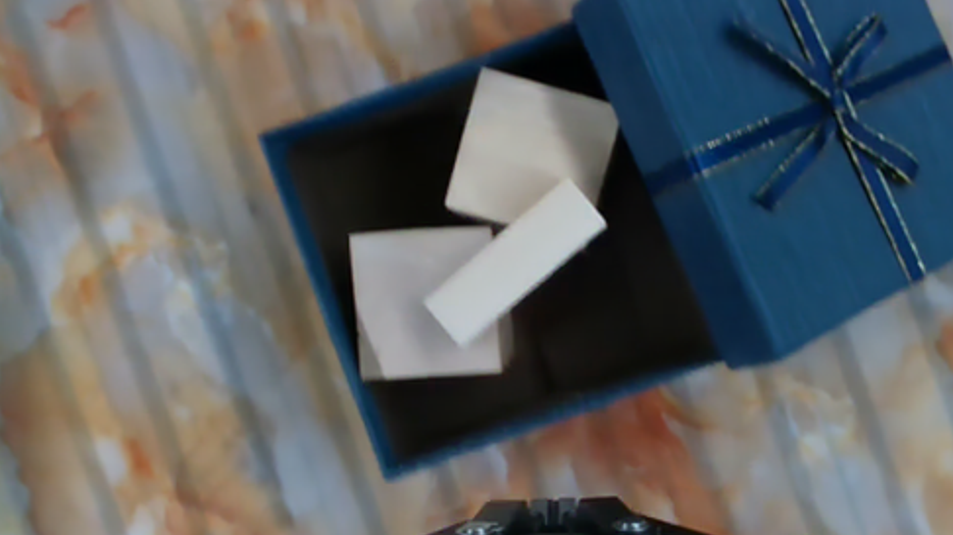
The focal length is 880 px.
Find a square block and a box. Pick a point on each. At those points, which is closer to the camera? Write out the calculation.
Square block: at (542, 128), depth ≈ 36.1 cm
Box: at (730, 267), depth ≈ 32.6 cm
Depths: 32.6 < 36.1
Closer: box
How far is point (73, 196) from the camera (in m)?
0.428
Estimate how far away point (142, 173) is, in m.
0.427
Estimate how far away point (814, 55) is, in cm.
35.0
